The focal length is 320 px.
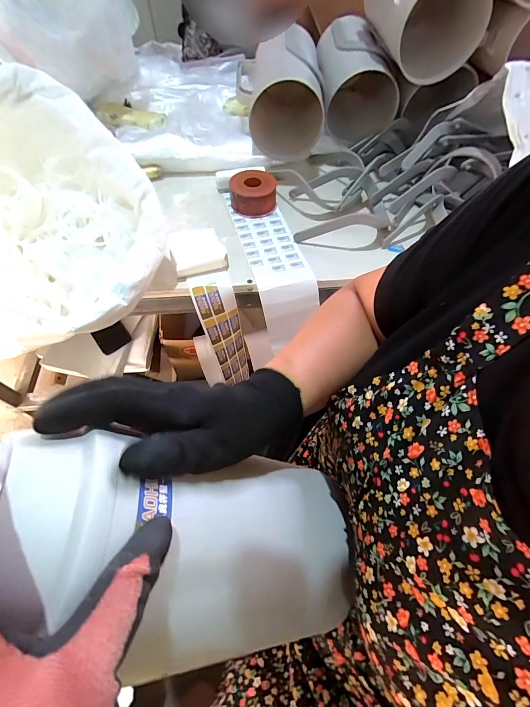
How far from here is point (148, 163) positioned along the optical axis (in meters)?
0.735

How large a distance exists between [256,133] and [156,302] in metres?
0.476

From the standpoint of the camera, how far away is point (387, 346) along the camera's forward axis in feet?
0.858

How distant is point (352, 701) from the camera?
315 millimetres

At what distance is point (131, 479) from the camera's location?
17.2cm

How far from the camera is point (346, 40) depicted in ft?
2.248

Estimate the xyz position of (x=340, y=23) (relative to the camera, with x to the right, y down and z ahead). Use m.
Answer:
(0.165, -0.725, 0.694)

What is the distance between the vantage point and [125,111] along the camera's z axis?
0.838 m

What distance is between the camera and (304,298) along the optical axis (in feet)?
1.920

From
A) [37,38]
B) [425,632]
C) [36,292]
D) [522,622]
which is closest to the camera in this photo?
[522,622]

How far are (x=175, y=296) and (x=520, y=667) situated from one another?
0.577 m

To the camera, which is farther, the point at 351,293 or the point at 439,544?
the point at 351,293

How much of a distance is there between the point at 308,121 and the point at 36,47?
60.3 cm

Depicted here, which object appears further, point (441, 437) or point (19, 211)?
point (19, 211)

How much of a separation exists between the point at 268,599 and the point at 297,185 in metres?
0.723

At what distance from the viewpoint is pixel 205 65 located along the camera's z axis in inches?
39.98

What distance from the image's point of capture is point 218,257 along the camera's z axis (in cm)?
57.7

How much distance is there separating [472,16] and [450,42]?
38 mm

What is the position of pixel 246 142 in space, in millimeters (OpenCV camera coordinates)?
(-45, -504, 754)

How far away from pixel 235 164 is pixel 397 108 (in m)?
0.386

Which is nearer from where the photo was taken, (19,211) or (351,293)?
(351,293)

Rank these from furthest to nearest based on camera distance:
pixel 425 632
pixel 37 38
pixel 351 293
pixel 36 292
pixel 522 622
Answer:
pixel 37 38 > pixel 36 292 > pixel 351 293 > pixel 425 632 > pixel 522 622

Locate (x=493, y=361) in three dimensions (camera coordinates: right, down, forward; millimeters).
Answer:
(130, 4, 180)
